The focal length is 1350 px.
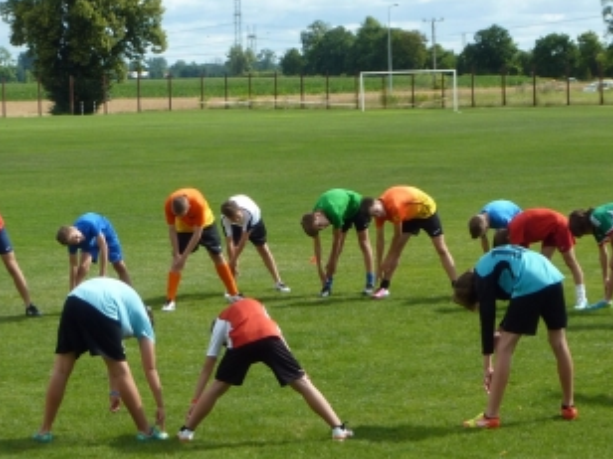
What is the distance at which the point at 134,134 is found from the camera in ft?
212

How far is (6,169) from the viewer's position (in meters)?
44.0

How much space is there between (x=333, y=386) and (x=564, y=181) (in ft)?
81.2

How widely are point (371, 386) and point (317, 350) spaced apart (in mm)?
2021

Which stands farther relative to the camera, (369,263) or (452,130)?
(452,130)

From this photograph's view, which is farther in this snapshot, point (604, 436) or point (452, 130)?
point (452, 130)

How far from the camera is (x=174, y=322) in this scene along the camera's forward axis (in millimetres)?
18579

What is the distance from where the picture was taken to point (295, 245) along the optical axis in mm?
26434

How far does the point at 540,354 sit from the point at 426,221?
179 inches

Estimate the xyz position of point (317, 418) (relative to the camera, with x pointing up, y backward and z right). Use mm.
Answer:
(-1803, -13068, 97)

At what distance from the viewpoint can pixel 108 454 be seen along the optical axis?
11.8 meters

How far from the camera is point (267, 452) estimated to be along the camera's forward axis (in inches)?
468

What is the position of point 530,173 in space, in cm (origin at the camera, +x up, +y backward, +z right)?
(165, -4041, 655)

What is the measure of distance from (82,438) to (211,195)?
22.9 meters

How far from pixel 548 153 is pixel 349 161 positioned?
7.39 meters

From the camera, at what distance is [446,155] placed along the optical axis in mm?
48033

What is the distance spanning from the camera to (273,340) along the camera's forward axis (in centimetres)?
1177

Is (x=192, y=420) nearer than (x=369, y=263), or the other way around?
(x=192, y=420)

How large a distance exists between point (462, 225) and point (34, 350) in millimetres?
14077

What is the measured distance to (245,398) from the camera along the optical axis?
13950 mm

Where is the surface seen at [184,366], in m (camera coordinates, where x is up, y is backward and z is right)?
(-1.59, -15.71, -1.42)

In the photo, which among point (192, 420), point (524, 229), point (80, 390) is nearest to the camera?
point (192, 420)

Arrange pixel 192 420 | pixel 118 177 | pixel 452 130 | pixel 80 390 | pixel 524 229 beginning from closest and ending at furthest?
pixel 192 420, pixel 80 390, pixel 524 229, pixel 118 177, pixel 452 130
